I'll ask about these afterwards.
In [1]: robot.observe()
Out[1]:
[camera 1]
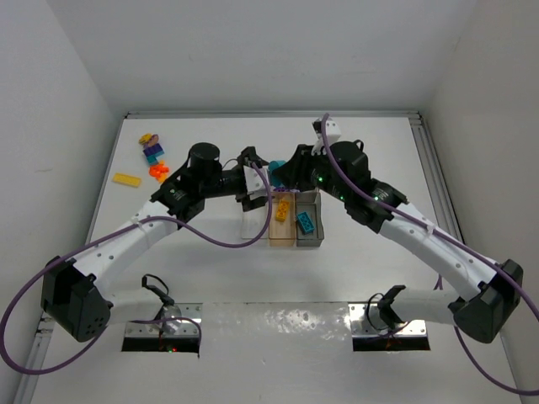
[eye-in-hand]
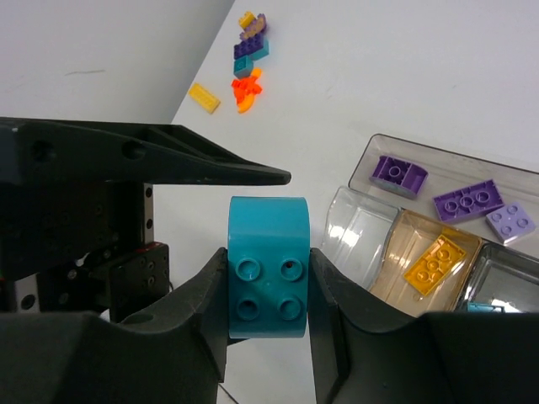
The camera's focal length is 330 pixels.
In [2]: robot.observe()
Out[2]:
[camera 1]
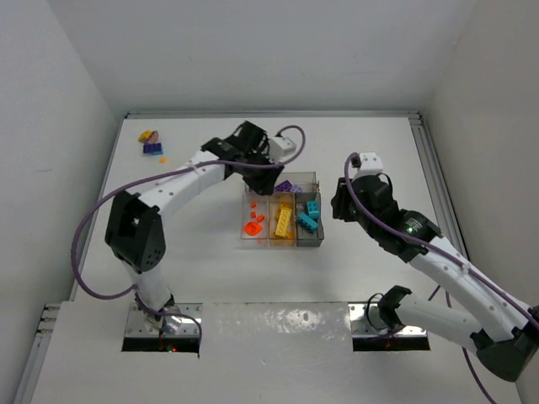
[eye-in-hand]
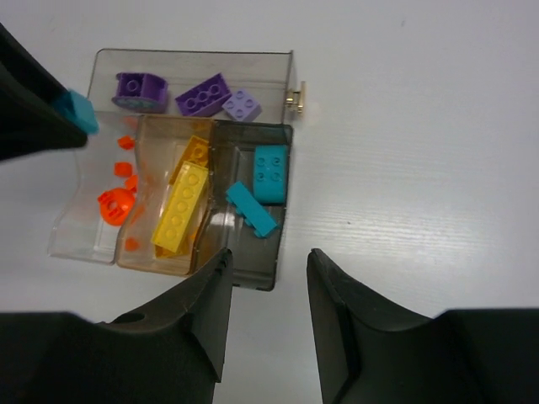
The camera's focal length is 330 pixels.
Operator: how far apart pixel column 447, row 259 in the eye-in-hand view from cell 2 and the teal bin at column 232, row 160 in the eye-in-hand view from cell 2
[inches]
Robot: 10.1in.
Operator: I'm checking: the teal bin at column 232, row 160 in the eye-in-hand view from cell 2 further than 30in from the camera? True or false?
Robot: False.
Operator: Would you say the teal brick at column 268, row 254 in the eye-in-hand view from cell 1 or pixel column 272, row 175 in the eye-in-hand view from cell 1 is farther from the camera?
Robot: Pixel column 272, row 175 in the eye-in-hand view from cell 1.
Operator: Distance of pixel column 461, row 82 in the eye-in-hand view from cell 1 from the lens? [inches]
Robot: 16.6in.
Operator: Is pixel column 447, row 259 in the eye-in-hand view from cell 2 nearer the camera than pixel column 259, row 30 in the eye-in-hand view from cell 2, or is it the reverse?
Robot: Pixel column 447, row 259 in the eye-in-hand view from cell 2.
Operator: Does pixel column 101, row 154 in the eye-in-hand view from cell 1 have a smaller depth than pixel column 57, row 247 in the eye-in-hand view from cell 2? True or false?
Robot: True.
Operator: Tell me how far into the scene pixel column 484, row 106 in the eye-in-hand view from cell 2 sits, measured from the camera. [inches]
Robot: 14.1in.
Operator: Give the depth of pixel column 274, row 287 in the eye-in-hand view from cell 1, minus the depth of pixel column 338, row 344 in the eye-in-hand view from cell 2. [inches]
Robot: 1.8in.
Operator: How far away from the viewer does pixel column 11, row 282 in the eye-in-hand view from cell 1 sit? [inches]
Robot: 5.2in.
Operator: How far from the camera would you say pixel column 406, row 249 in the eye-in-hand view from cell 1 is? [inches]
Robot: 15.5in.
